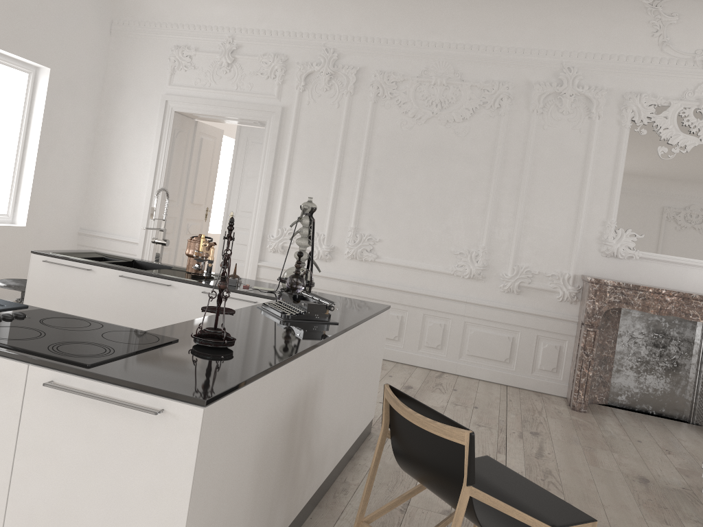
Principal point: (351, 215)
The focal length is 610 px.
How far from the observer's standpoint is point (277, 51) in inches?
276

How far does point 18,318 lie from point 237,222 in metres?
5.46

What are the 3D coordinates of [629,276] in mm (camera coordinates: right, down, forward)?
(2729, 609, 5963)

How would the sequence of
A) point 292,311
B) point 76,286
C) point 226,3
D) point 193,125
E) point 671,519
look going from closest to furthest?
point 292,311, point 671,519, point 76,286, point 226,3, point 193,125

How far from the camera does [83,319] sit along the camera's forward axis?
7.71 ft

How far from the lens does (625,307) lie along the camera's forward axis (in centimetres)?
553

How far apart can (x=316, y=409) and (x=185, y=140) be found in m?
5.65

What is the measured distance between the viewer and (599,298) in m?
5.58

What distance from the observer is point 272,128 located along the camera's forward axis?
6.93 m

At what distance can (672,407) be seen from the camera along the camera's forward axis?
19.4 feet

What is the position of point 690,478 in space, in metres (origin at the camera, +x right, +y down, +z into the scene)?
(2.37, 1.84, 4.24)

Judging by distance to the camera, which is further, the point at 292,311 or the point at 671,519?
the point at 671,519

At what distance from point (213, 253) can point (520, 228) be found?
11.1 feet

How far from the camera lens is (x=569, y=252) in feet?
20.1

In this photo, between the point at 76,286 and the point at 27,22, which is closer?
the point at 76,286

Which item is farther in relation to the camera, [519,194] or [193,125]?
[193,125]

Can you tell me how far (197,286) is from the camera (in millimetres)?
3901

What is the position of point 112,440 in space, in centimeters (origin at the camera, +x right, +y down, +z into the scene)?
(-67, 63, 170)

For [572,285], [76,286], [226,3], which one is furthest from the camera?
[226,3]

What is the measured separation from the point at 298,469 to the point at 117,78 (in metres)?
6.27

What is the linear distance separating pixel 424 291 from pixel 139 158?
3816 millimetres

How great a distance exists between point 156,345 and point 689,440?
4.93 meters

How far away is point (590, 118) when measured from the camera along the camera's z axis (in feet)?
20.1
